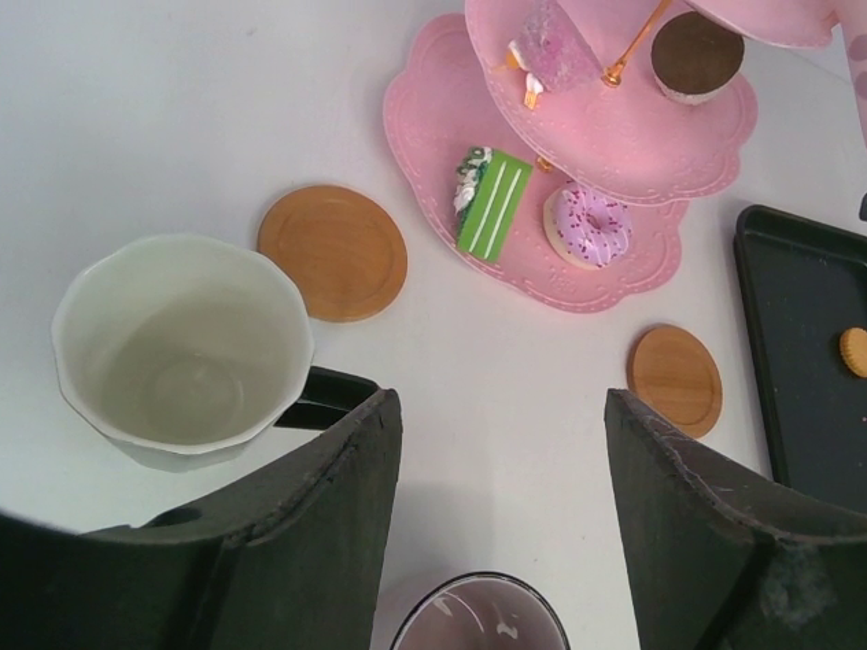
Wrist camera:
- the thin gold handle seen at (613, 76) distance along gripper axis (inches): 10.9
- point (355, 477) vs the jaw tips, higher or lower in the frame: lower
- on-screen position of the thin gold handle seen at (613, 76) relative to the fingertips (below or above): above
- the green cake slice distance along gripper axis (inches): 8.8
